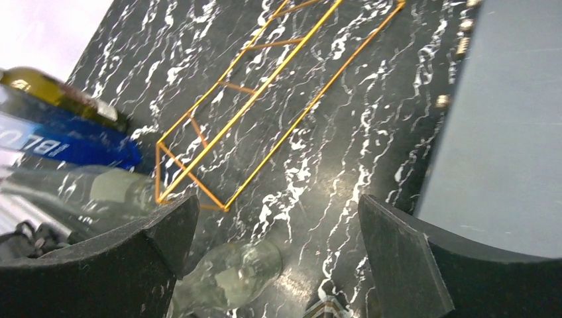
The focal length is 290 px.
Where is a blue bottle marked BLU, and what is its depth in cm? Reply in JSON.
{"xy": [44, 132], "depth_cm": 39.8}
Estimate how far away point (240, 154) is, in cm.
54.4
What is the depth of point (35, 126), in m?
0.39
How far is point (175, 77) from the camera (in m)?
0.61
